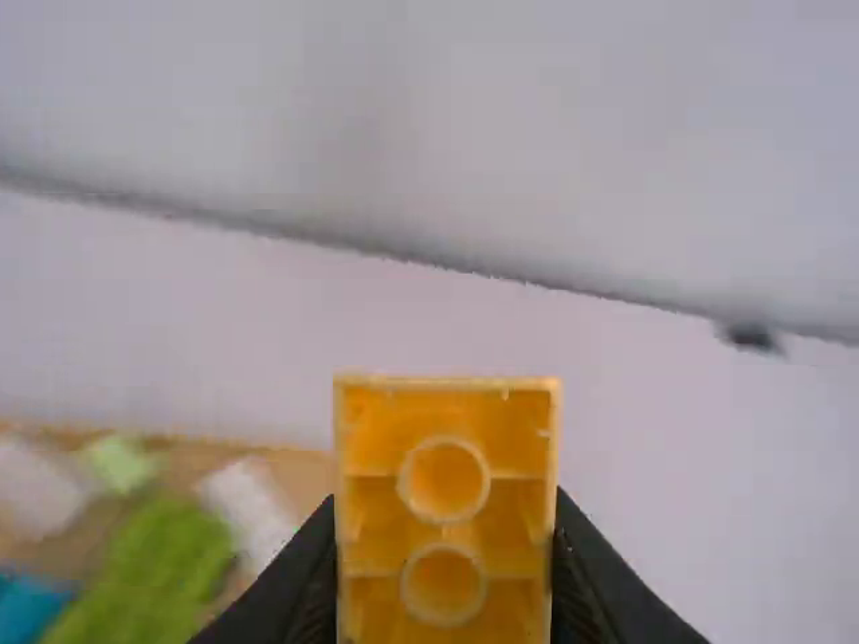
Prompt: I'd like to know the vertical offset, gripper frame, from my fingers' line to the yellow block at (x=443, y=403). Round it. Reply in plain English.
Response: The up/down offset of the yellow block at (x=443, y=403) from the tool axis, in the gripper frame, is 3cm up.

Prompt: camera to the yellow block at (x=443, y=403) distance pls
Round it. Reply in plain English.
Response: The range from the camera to the yellow block at (x=443, y=403) is 7cm.

